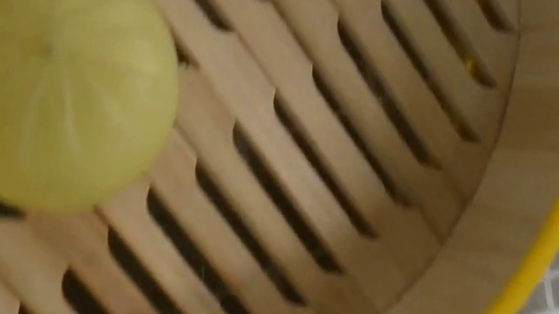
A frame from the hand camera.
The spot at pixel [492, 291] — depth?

217 millimeters

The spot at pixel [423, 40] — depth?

236 millimeters

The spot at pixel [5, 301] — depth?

196 millimeters

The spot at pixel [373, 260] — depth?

235 millimeters

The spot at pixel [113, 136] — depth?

187 millimeters

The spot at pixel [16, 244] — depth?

198 millimeters

